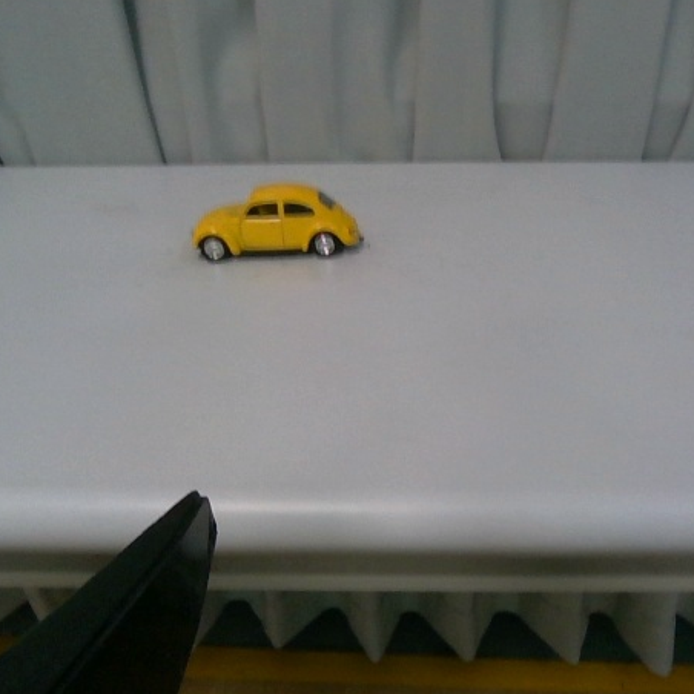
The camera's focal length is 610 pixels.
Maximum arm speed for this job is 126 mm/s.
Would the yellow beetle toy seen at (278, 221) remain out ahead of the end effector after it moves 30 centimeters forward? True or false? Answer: true
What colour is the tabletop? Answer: white or light grey
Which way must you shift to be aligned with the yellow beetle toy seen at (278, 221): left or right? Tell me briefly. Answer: Left, as far as I can tell.
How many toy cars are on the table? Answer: one toy car
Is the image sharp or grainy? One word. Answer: Grainy
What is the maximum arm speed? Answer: 126 mm/s
